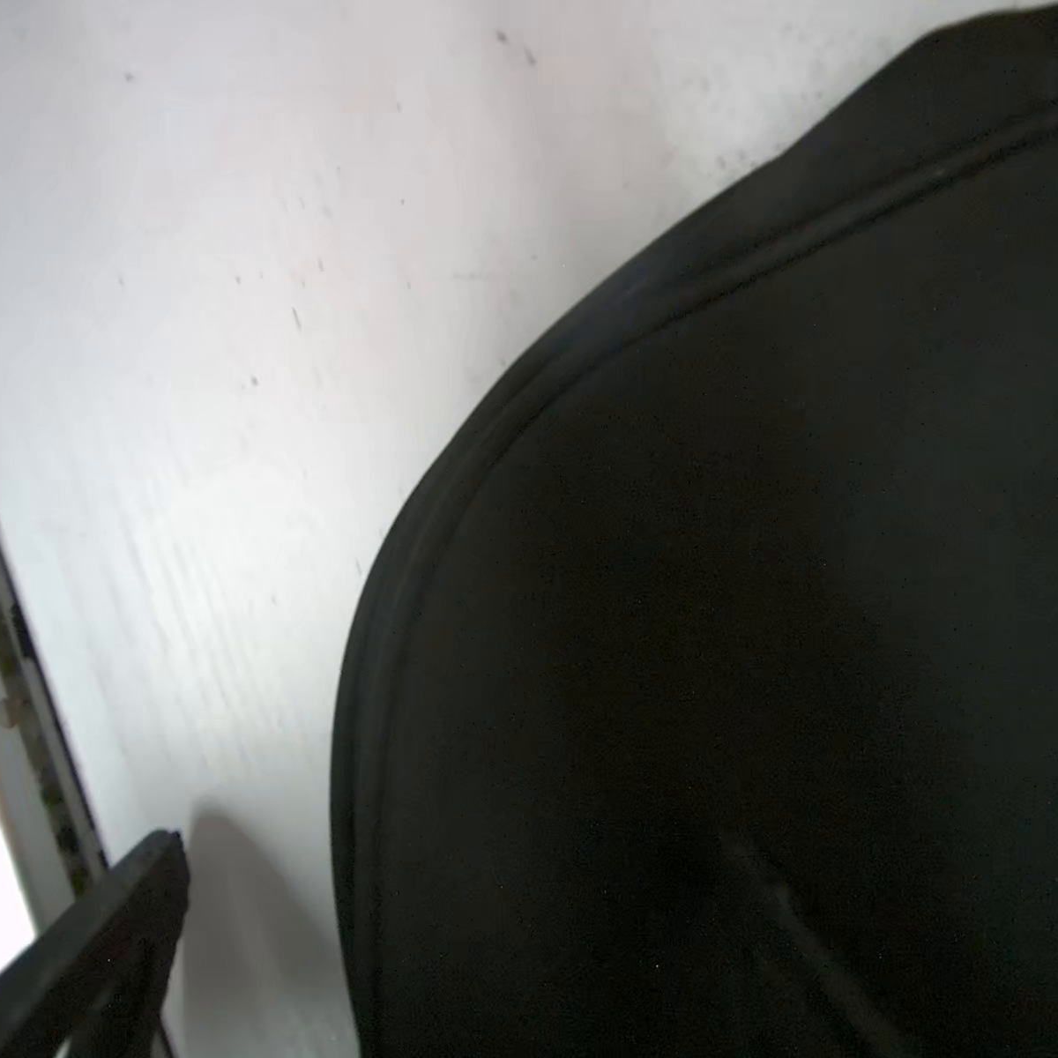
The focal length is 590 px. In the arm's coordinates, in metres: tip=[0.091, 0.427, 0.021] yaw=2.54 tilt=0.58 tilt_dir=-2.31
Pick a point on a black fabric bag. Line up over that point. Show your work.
Black fabric bag: at (843, 595)
Where the gripper would land: (451, 861)
Offset right in the picture ≈ 0.064 m
Offset up in the picture ≈ 0.041 m
Picture right, in the arm's axes = (cos(yaw), sin(yaw)) = (cos(2.54), sin(2.54)) = (-0.824, 0.566)
Picture up, in the arm's axes = (-sin(yaw), cos(yaw)) = (-0.566, -0.824)
Move = offset right × picture right + offset up × picture up = 0.064 × (-0.824, 0.566) + 0.041 × (-0.566, -0.824) = (-0.076, 0.002) m
New position = tip + move = (0.091, 0.427) + (-0.076, 0.002) = (0.015, 0.429) m
Distance to move = √((-0.076)² + 0.002²) = 0.076 m
Lined up before the move (within 0.02 m)? 0.076 ≥ 0.02, so no
